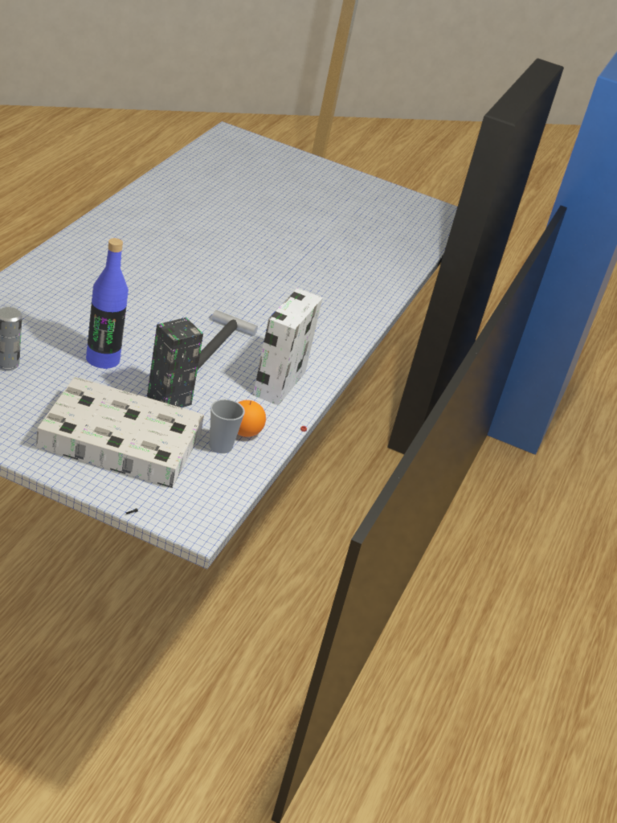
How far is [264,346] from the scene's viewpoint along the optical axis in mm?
2628

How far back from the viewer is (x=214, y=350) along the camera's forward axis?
279.6 cm

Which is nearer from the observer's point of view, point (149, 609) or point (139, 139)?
point (149, 609)

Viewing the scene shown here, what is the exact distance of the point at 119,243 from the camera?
253.1cm

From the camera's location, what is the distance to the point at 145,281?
300.5cm

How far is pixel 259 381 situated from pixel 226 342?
21.8 centimetres

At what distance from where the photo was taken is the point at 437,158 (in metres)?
5.519

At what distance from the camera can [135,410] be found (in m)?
2.500

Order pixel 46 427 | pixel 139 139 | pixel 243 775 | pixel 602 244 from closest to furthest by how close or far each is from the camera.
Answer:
pixel 46 427
pixel 243 775
pixel 602 244
pixel 139 139

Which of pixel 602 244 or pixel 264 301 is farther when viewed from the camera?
pixel 602 244

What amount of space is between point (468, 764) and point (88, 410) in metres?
1.198

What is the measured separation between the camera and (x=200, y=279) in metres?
3.065

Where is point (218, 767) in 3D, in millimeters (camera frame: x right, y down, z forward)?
(-196, 779, 2652)

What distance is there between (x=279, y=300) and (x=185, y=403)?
54.7cm

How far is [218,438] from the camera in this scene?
249.5 cm

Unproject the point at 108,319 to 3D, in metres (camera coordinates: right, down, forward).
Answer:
(-0.432, -0.198, 2.605)

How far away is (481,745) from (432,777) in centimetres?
16.7
